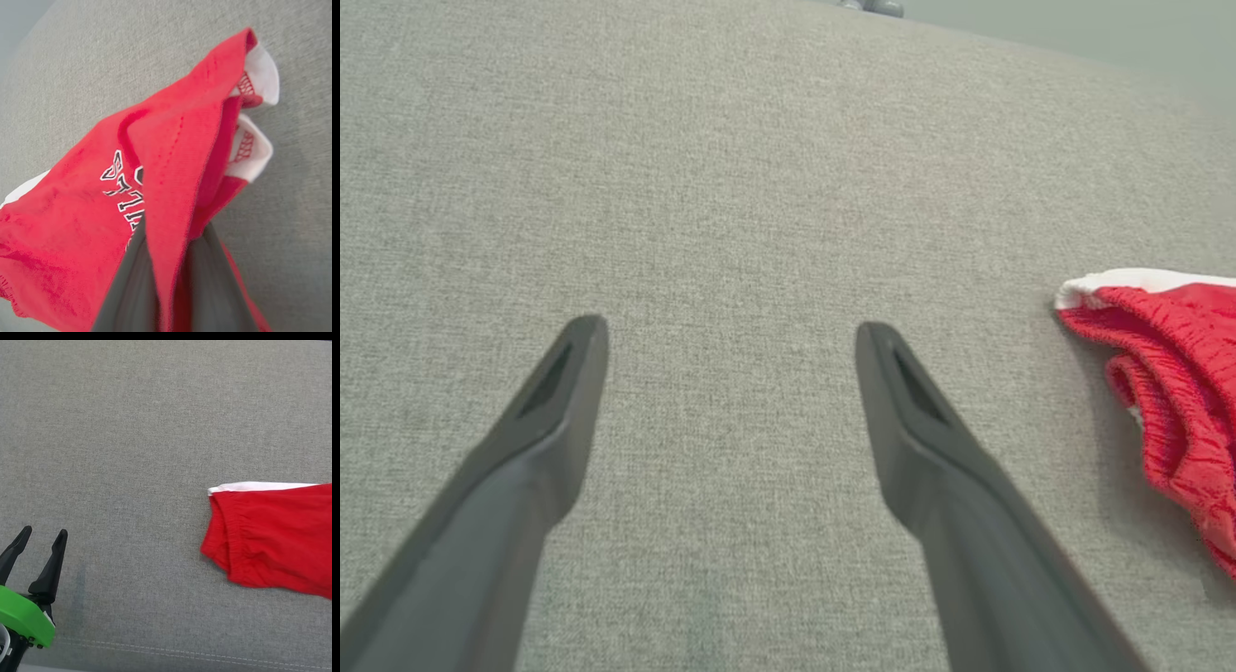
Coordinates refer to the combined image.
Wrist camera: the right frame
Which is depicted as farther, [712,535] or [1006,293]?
[1006,293]

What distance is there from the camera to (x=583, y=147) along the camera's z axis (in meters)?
0.251

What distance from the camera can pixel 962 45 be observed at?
0.412 m

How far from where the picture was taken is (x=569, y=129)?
10.03 inches

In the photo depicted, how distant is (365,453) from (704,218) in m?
0.147

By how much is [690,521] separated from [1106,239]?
0.243 m

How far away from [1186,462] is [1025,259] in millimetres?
103

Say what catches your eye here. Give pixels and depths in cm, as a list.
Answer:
- waistband (1172, 430): 23.3 cm

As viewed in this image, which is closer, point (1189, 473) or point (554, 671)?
point (554, 671)

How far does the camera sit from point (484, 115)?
0.246 m

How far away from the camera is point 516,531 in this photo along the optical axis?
0.068 m

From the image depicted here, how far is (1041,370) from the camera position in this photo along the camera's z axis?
0.835ft

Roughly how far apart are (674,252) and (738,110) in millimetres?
99

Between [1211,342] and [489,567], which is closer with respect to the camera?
[489,567]

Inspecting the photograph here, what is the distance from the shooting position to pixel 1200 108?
45.5 centimetres

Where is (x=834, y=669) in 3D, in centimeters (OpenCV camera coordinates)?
(1.3, 9.5, 18.1)

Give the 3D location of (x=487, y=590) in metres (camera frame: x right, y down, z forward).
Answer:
(-0.031, 0.027, 0.061)

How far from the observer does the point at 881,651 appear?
187 millimetres
